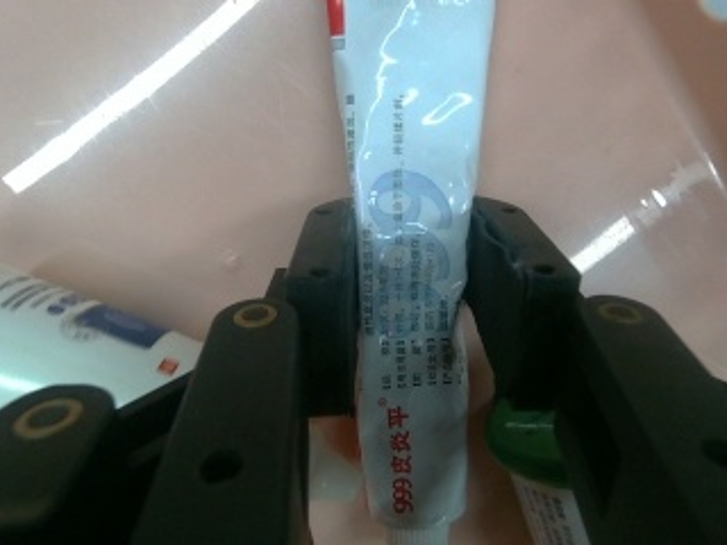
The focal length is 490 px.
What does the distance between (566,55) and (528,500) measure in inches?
3.43

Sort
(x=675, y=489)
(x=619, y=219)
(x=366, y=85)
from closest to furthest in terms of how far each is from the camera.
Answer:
(x=675, y=489) → (x=366, y=85) → (x=619, y=219)

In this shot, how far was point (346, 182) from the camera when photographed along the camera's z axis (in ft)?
0.341

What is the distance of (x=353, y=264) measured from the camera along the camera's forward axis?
3.38 inches

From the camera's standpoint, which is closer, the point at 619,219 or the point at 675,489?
the point at 675,489

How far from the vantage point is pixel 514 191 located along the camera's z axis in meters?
0.104

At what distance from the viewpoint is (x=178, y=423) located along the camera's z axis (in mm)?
55

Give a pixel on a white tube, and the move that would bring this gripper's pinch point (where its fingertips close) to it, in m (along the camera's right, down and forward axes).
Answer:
[412, 282], offset (-0.001, 0.006, -0.019)

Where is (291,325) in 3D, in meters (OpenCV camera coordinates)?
(-0.010, 0.008, 0.070)

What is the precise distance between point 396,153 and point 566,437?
0.174 ft

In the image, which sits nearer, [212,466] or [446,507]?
[212,466]

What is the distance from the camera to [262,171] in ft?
0.341

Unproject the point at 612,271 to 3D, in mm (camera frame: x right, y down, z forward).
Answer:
(55, 0, 107)

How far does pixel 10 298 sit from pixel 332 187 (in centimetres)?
6.2

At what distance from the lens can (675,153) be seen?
0.101 metres

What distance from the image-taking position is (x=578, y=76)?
9.8 centimetres

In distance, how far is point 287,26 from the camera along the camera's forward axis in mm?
98

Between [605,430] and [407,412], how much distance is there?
3.8 cm

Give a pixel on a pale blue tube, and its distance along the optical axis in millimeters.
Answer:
[5,341], 84 millimeters
